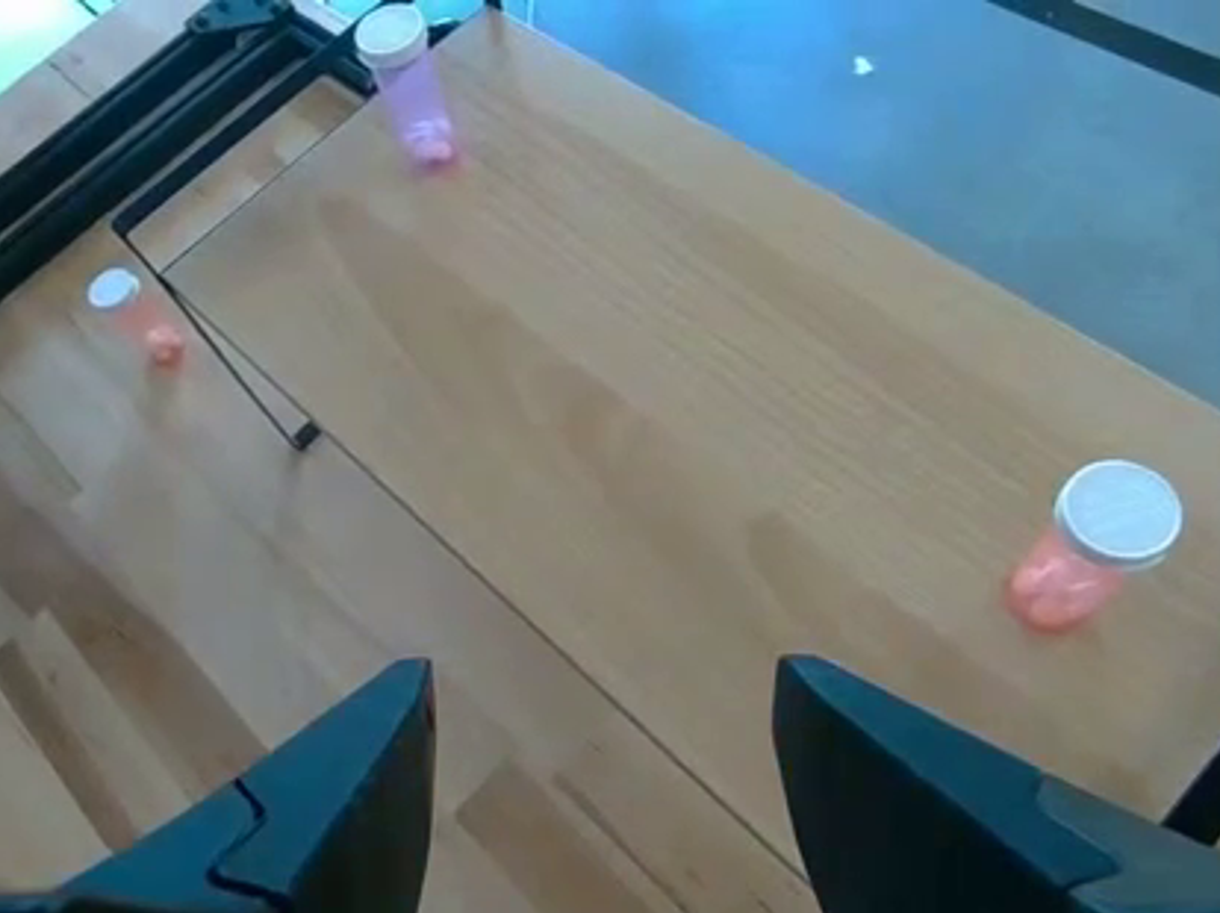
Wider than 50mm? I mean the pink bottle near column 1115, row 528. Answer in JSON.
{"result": false}
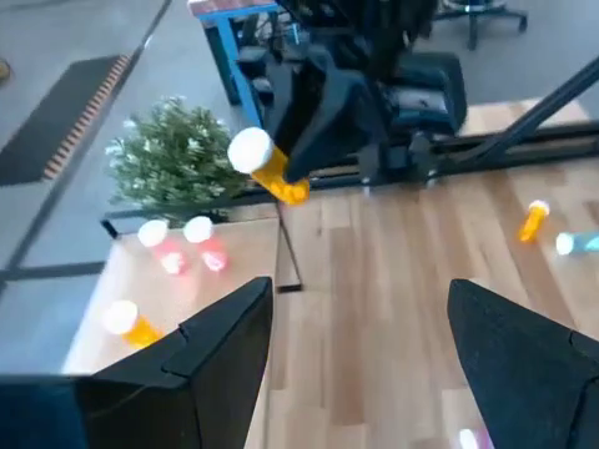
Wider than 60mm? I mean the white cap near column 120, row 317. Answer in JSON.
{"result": false}
